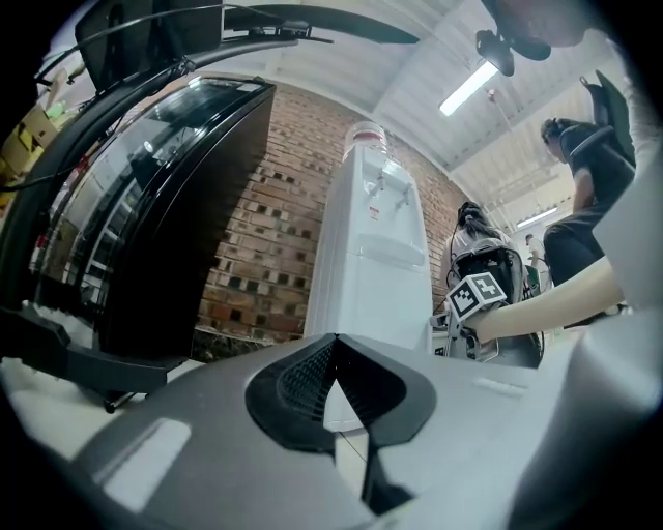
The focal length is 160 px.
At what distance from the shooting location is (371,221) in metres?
0.428

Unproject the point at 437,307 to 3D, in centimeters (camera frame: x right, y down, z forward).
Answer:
(75.4, 33.8, 99.0)

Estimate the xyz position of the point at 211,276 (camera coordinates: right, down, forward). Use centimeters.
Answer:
(-47.2, 6.0, 51.5)

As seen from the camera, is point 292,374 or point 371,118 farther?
point 371,118

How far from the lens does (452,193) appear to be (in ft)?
6.225

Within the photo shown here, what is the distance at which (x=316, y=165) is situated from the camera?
89.5cm

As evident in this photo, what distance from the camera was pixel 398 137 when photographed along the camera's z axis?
165.6cm

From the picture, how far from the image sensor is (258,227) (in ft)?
2.127

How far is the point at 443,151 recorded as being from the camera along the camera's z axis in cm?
199.6

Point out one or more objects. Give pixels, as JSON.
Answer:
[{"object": "fluorescent tube", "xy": [468, 89]}]

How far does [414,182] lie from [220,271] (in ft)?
2.803

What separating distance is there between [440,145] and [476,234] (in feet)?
7.733

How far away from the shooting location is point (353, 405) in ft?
0.271

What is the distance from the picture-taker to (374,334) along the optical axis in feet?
0.961

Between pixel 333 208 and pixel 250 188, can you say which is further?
pixel 250 188

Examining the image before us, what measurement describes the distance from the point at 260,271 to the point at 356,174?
50.7 centimetres

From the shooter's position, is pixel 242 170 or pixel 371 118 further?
pixel 371 118

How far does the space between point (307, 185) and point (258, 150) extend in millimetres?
314
